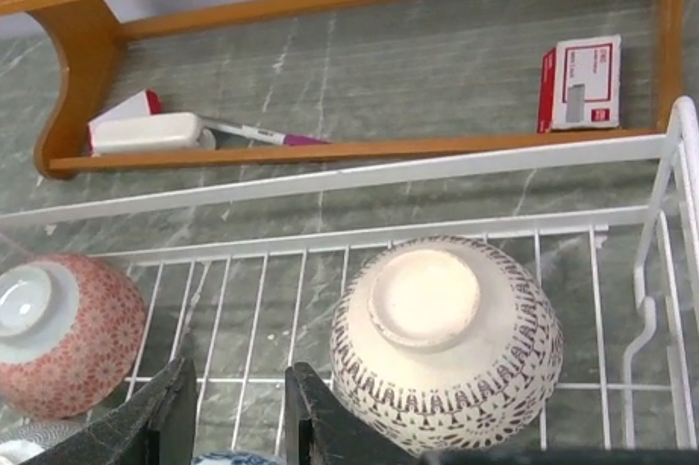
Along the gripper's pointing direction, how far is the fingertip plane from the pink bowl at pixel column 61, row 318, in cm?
13.4 cm along the approach axis.
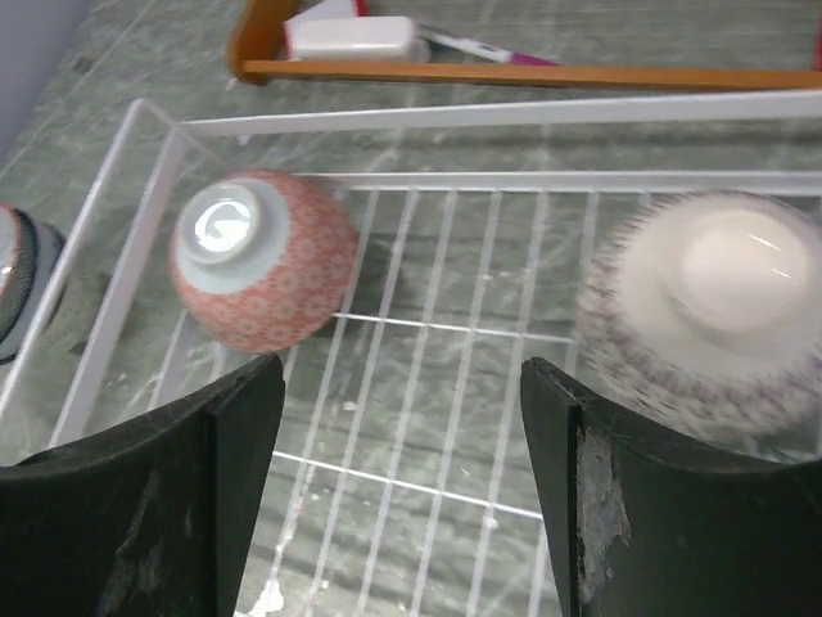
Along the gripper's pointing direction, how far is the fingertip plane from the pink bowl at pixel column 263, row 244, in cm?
11.1 cm along the approach axis.
